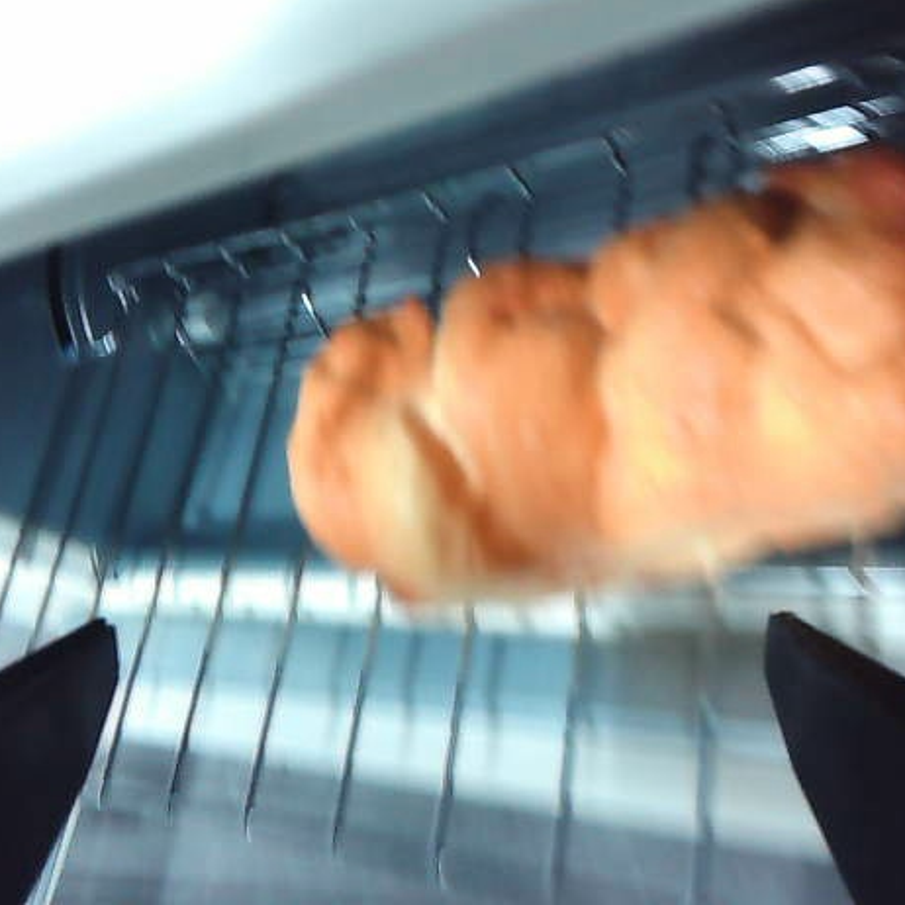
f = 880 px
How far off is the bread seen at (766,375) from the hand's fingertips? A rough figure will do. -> Looks like 6 cm.
